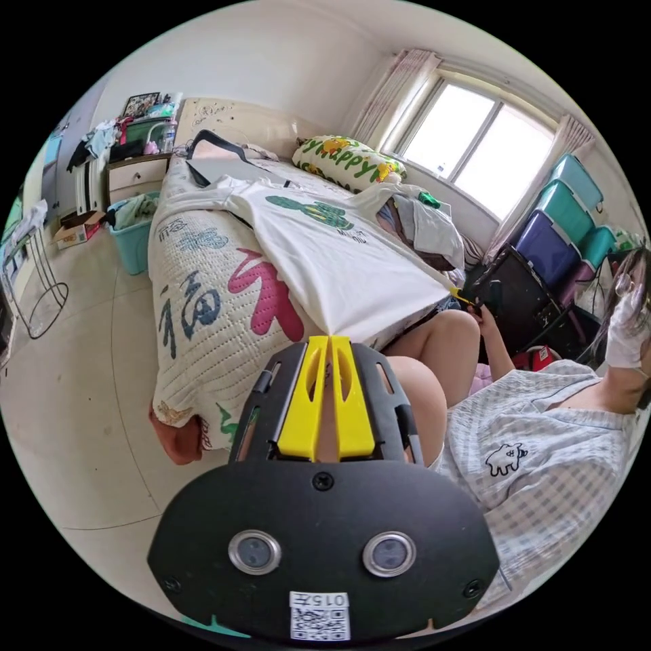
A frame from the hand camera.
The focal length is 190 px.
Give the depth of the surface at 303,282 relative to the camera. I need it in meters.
0.237m

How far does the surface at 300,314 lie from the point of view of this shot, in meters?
0.223m

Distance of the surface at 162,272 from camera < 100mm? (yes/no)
no

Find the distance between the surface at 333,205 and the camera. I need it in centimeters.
63.2cm

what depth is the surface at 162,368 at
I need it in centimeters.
16.9cm

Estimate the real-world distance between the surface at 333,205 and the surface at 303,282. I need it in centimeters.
57.6cm

